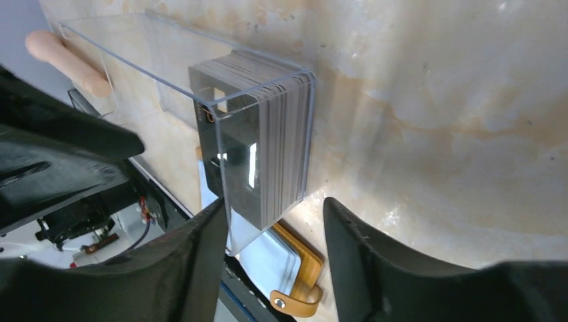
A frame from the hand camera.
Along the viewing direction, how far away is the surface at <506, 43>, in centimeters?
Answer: 9.0
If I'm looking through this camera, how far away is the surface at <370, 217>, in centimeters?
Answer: 16.3
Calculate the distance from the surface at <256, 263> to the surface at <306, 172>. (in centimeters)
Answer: 13.2
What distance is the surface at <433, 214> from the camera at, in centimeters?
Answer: 13.4
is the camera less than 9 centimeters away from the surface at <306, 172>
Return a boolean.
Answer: false
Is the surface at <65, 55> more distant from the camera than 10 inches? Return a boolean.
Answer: true
